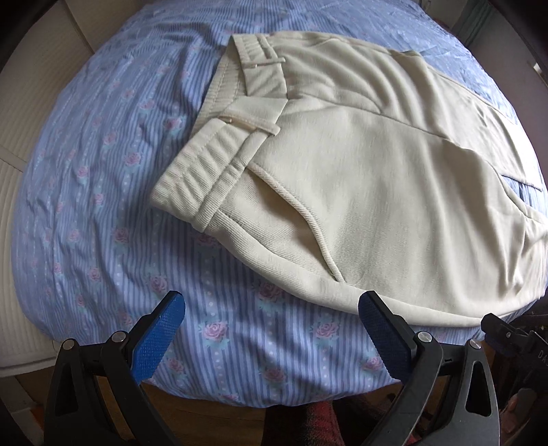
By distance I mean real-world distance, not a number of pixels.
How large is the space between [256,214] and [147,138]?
0.176 metres

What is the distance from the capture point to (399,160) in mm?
180

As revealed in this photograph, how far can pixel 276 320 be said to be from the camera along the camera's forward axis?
0.175m

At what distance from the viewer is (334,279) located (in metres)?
0.172

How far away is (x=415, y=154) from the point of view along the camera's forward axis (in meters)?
0.180

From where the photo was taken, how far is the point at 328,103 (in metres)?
0.181

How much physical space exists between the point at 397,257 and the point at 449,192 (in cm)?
11.2

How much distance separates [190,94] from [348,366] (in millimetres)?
360

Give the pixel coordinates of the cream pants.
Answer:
(377, 178)

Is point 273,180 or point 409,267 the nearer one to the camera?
point 273,180

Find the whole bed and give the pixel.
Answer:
(86,206)

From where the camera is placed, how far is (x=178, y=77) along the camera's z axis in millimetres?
216

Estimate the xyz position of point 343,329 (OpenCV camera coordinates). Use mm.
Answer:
(67, 90, 174)

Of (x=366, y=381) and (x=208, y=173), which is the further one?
(x=366, y=381)

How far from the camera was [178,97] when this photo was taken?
0.209 metres

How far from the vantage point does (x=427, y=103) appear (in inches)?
7.54

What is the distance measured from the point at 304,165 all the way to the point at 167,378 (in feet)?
0.875

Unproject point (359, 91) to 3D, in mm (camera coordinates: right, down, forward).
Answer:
(97, -155, 178)
